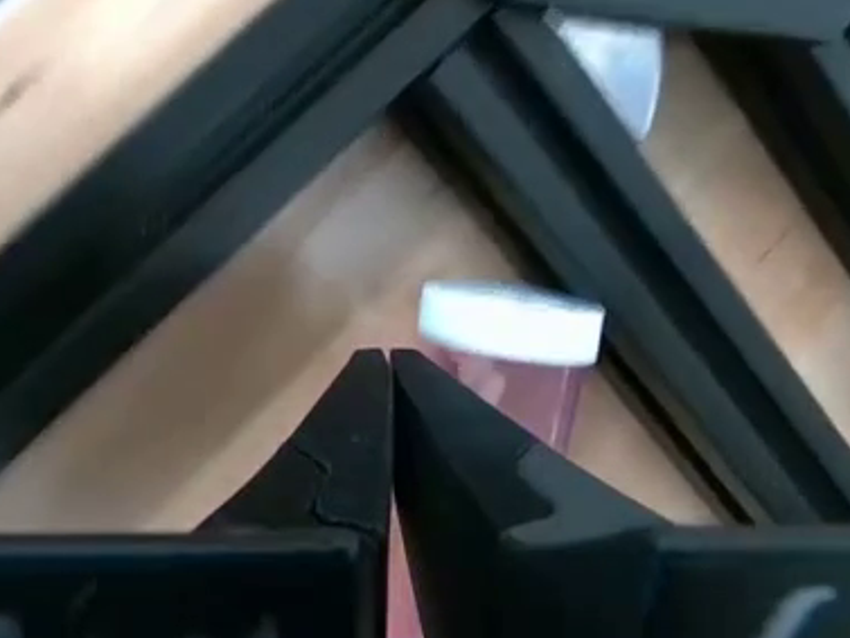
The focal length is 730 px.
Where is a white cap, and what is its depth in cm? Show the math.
Location: (506, 321)
Endpoints: (419, 306), (599, 337)
Apparent span = √((599 - 419)² + (337 - 306)²) = 183 px
Real span ≈ 2.7 cm
Depth = focal length × real span / apparent span = 730 × 2.7 / 183 = 10.8 cm
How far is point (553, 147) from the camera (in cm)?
10.8
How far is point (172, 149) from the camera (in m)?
0.088
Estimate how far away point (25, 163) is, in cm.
10.2
